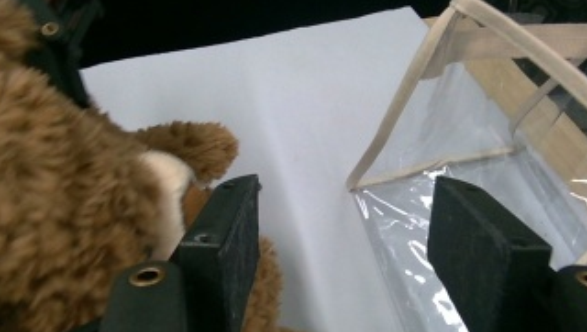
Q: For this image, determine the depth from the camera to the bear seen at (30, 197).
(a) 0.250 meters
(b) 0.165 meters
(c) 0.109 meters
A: c
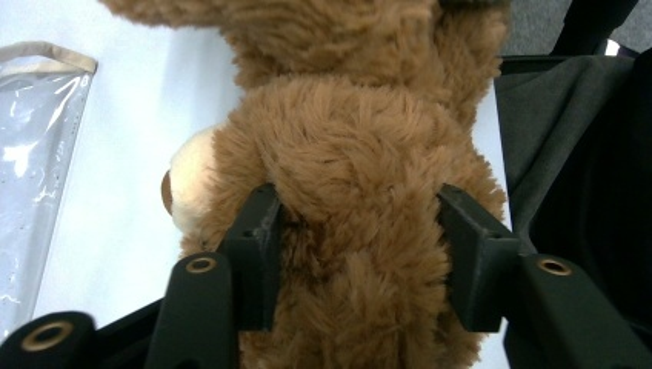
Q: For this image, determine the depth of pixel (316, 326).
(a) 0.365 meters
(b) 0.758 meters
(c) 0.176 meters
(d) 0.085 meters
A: d
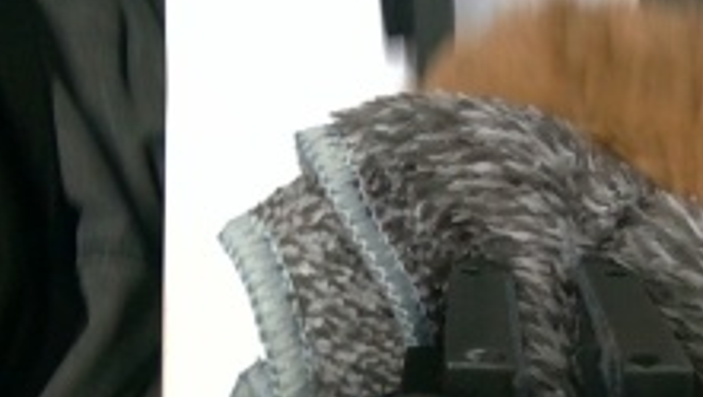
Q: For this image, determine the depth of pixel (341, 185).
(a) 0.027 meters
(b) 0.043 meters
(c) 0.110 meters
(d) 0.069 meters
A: c
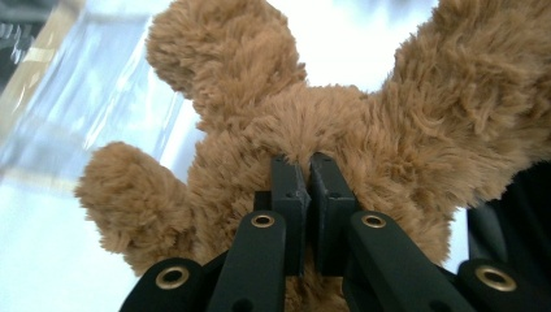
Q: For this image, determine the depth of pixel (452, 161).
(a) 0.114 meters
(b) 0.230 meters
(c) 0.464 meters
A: a
